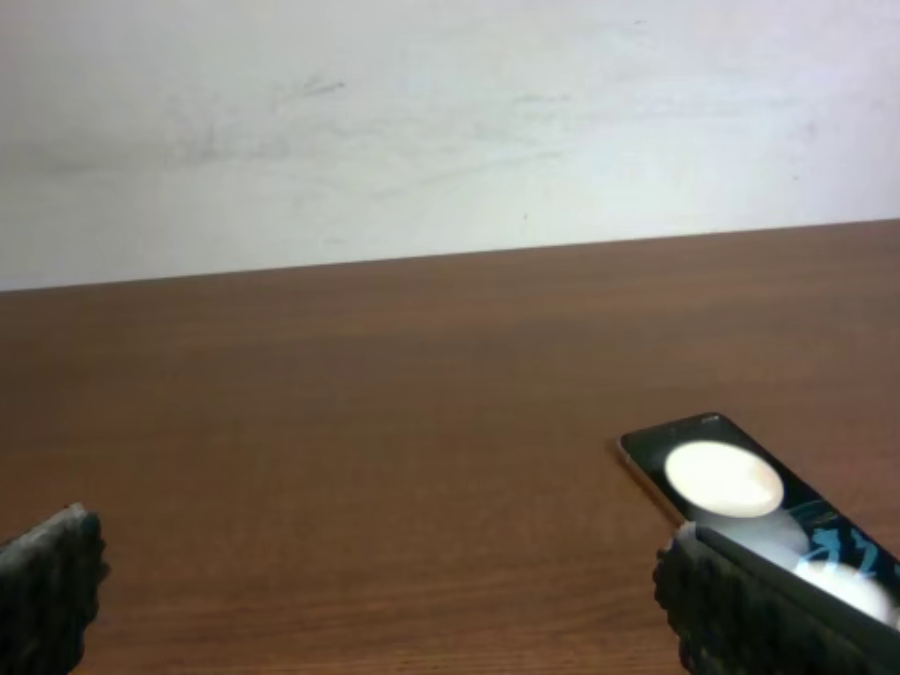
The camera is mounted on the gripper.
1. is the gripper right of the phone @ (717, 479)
No.
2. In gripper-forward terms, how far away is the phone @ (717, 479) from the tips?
18.6 centimeters ahead.
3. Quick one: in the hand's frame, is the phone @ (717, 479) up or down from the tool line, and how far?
Move the gripper 13.7 centimeters down.
